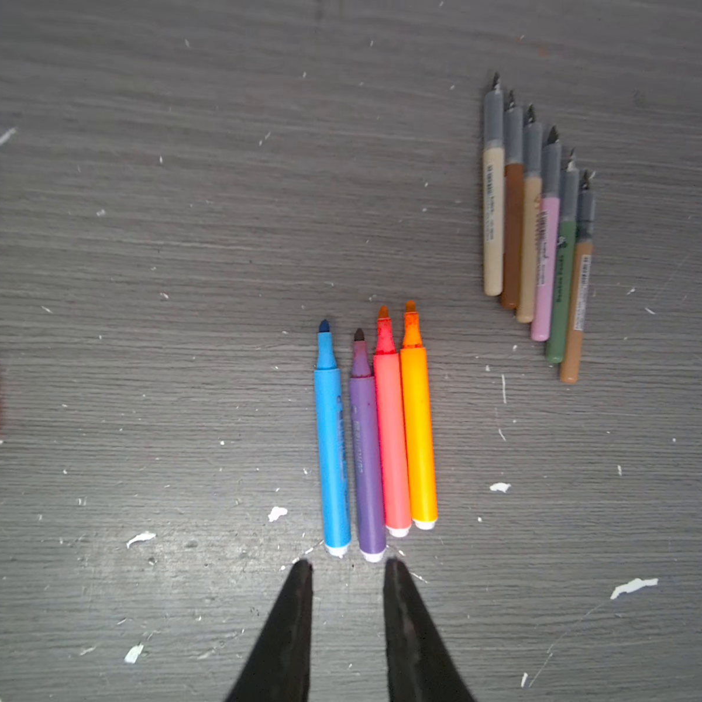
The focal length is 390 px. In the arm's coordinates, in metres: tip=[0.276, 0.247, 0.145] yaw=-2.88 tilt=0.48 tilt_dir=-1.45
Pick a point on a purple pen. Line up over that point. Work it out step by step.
Purple pen: at (362, 386)
Where the gripper would land: (344, 455)
Gap right in the picture ~ 0.010 m
Gap up in the picture ~ 0.036 m
Picture right, in the arm's axes = (cos(yaw), sin(yaw)) = (cos(-2.88), sin(-2.88)) = (-0.966, -0.259)
Picture up, in the arm's axes = (-sin(yaw), cos(yaw)) = (0.259, -0.966)
Move = gap right * picture right + gap up * picture up = 0.010 * (-0.966, -0.259) + 0.036 * (0.259, -0.966) = (0.000, -0.037) m
New position = tip + move = (0.276, 0.247) + (0.000, -0.037) = (0.276, 0.210) m
Distance to move = sqrt(0.000**2 + (-0.037)**2) = 0.037 m
Lined up before the move (within 0.02 m)? 0.037 >= 0.02, so no
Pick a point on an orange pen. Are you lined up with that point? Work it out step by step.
Orange pen: at (413, 354)
Where the gripper would land: (344, 455)
Gap right in the picture ~ 0.038 m
Gap up in the picture ~ 0.052 m
Picture right, in the arm's axes = (cos(yaw), sin(yaw)) = (cos(-2.88), sin(-2.88)) = (-0.966, -0.259)
Picture up, in the arm's axes = (-sin(yaw), cos(yaw)) = (0.259, -0.966)
Move = gap right * picture right + gap up * picture up = 0.038 * (-0.966, -0.259) + 0.052 * (0.259, -0.966) = (-0.023, -0.060) m
New position = tip + move = (0.276, 0.247) + (-0.023, -0.060) = (0.253, 0.187) m
Distance to move = sqrt((-0.023)**2 + (-0.060)**2) = 0.064 m
Lined up (within 0.02 m)? 0.064 >= 0.02, so no
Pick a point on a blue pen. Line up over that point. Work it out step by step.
Blue pen: at (327, 376)
Where the gripper would land: (344, 455)
Gap right in the picture ~ -0.010 m
Gap up in the picture ~ 0.041 m
Picture right, in the arm's axes = (cos(yaw), sin(yaw)) = (cos(-2.88), sin(-2.88)) = (-0.966, -0.259)
Picture up, in the arm's axes = (-sin(yaw), cos(yaw)) = (0.259, -0.966)
Move = gap right * picture right + gap up * picture up = -0.010 * (-0.966, -0.259) + 0.041 * (0.259, -0.966) = (0.020, -0.037) m
New position = tip + move = (0.276, 0.247) + (0.020, -0.037) = (0.296, 0.210) m
Distance to move = sqrt(0.020**2 + (-0.037)**2) = 0.042 m
Lined up before the move (within 0.02 m)? 0.042 >= 0.02, so no
